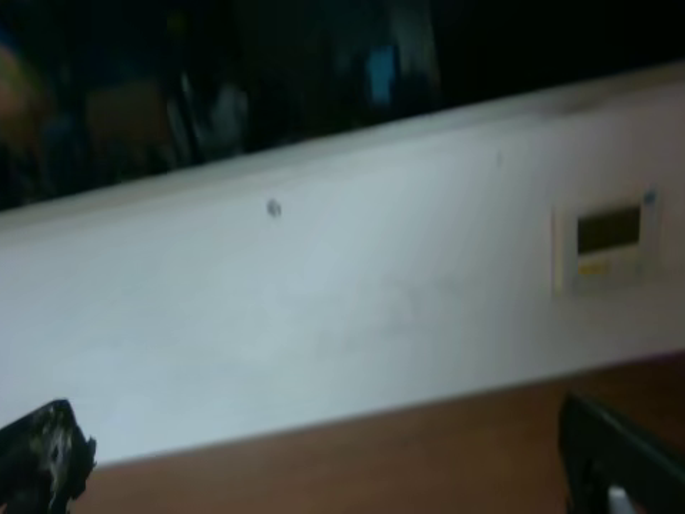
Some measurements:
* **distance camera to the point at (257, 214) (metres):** 0.584
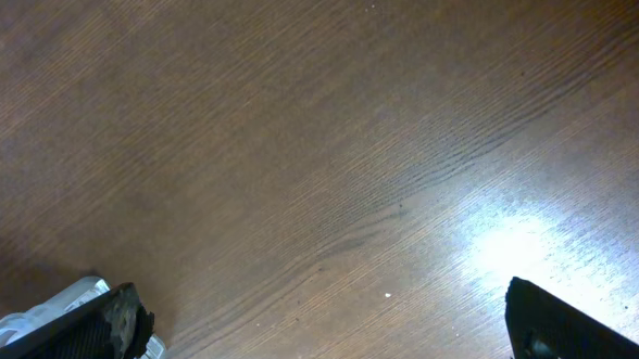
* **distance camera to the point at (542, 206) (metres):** 0.345
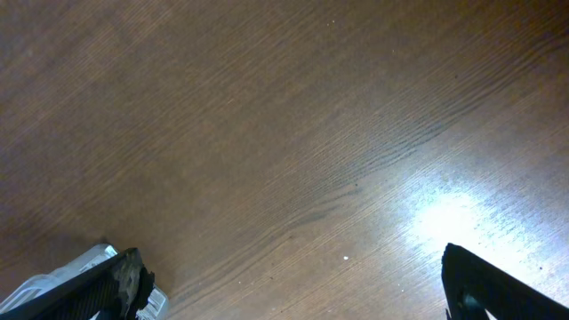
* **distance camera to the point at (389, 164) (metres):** 0.331
